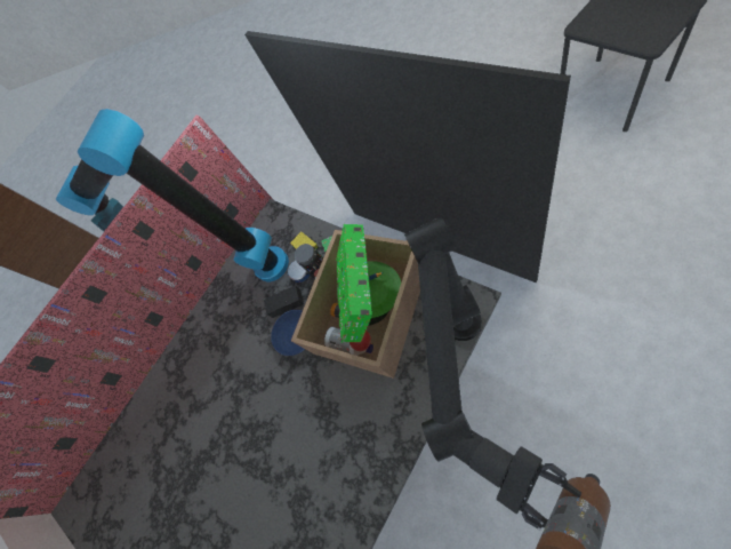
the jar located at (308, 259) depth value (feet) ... 4.5
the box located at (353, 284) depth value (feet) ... 3.6
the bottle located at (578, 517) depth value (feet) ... 2.3
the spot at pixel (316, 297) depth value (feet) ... 4.3
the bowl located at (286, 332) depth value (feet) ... 4.8
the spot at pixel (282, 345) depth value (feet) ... 4.7
